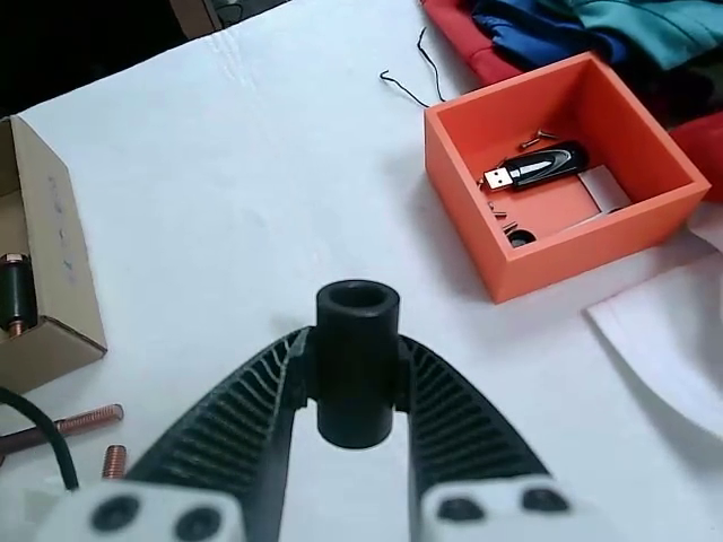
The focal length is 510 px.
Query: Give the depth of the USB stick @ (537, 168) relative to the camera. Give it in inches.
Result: 11.5
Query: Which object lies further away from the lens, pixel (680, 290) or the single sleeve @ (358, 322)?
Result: pixel (680, 290)
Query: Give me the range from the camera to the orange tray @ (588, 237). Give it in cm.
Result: 23.5
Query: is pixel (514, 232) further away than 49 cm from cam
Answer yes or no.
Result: no
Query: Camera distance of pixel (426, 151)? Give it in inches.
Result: 11.7
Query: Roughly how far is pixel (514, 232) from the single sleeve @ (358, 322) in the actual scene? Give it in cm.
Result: 18.2
